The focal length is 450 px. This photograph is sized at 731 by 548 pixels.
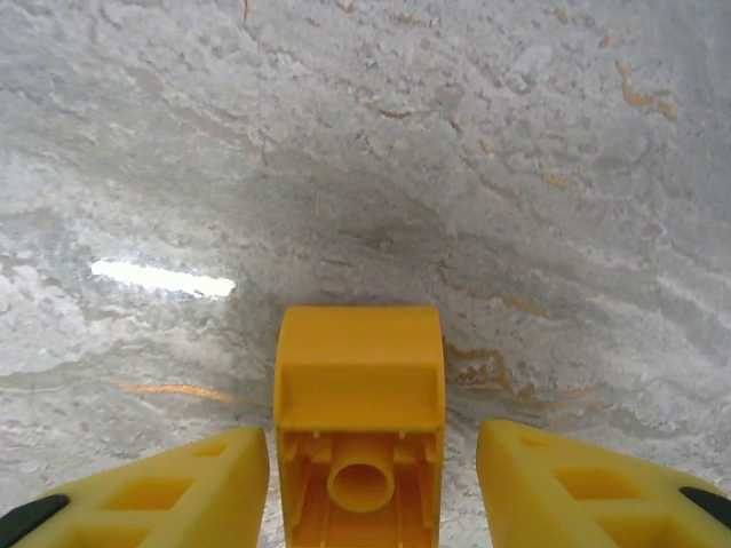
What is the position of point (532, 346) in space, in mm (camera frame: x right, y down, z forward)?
(38, 16, 101)

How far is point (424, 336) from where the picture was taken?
0.09m

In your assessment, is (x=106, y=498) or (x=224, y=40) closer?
(x=106, y=498)

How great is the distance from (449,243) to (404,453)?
44mm

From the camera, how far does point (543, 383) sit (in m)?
0.10

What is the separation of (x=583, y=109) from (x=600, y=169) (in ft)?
0.04

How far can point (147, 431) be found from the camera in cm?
11.2

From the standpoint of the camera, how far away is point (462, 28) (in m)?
0.08

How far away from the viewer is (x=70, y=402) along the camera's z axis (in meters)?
0.11

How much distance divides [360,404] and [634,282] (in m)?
0.07

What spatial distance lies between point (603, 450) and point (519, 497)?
0.056ft

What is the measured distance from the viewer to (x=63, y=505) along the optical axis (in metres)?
0.06

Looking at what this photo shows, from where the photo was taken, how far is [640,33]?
0.267 ft

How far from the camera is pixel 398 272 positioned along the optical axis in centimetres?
9.7

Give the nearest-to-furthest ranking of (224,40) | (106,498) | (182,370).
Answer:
(106,498) → (224,40) → (182,370)

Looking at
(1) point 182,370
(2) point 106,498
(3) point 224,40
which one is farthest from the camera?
(1) point 182,370

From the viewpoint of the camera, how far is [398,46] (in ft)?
0.27

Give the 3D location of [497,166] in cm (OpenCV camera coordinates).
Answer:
(2.6, -2.2, 9.0)

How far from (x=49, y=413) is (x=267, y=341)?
0.197 feet

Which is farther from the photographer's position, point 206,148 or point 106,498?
point 206,148

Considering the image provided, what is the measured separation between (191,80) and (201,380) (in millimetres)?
66

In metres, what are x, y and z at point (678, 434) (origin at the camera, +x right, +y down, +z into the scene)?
(0.076, 0.039, 0.107)

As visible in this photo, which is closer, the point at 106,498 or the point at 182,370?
the point at 106,498
